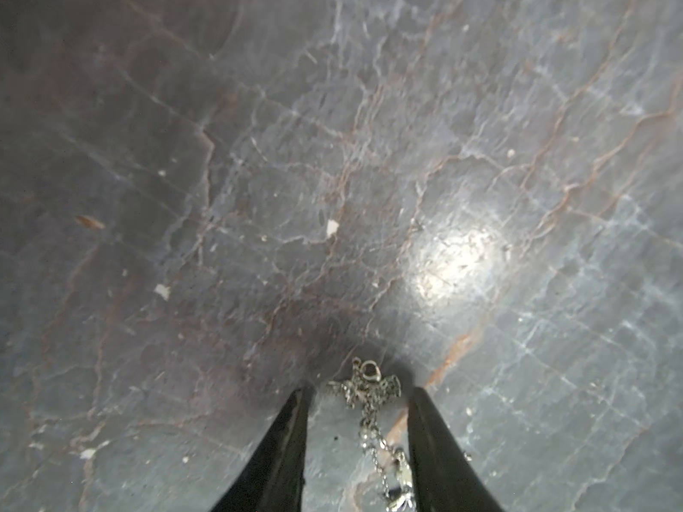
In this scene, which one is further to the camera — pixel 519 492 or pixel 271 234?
pixel 519 492

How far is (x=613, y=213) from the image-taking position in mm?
82

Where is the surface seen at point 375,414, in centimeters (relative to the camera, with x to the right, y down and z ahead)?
(1.2, 5.1, 10.1)

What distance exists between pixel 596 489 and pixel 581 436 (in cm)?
2.9

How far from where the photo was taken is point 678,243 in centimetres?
8.5

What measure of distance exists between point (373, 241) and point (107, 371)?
0.092 meters

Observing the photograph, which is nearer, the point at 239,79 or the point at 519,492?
the point at 239,79

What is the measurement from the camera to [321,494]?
0.111 m

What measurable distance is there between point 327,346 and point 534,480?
9.9 cm

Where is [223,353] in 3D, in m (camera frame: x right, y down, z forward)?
(-0.037, 0.029, 0.094)

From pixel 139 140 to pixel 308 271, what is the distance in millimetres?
54

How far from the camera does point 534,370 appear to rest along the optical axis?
97 millimetres

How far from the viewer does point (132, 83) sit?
0.239 feet

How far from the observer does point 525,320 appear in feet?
0.301

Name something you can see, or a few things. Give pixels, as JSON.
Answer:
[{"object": "silver necklace", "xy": [370, 390]}]

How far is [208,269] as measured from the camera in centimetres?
8.6

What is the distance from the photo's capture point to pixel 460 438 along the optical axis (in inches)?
4.11
